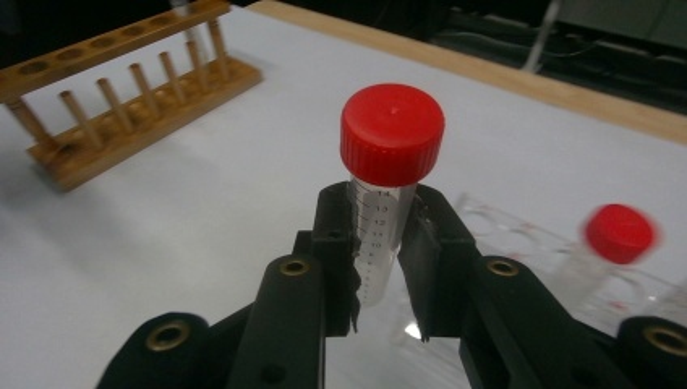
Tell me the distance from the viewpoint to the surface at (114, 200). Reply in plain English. The camera sees the surface at (114, 200) at a depth of 12.1 in.
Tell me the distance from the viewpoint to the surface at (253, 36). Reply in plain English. The camera sees the surface at (253, 36) at a depth of 20.5 in.
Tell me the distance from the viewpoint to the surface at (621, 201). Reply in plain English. The camera sees the surface at (621, 201) at a depth of 11.7 in.
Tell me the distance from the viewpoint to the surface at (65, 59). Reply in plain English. The camera sees the surface at (65, 59) at a depth of 12.3 in.
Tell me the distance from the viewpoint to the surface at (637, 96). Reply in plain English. The camera sees the surface at (637, 96) at a depth of 57.5 in.
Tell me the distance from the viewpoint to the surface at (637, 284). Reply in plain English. The camera sees the surface at (637, 284) at a depth of 9.7 in.
